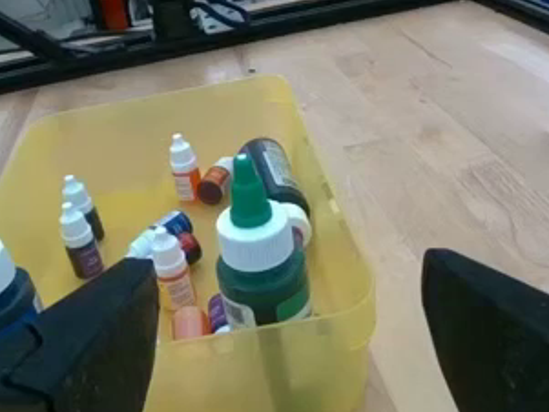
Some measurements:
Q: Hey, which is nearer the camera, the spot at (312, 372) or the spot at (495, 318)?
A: The spot at (495, 318)
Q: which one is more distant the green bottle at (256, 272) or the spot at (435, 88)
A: The spot at (435, 88)
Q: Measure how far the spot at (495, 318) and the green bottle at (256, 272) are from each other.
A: 11.6 cm
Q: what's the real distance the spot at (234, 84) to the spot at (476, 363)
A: 33.6 cm
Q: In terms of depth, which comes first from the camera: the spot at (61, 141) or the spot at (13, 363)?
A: The spot at (13, 363)
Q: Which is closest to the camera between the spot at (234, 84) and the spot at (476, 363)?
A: The spot at (476, 363)
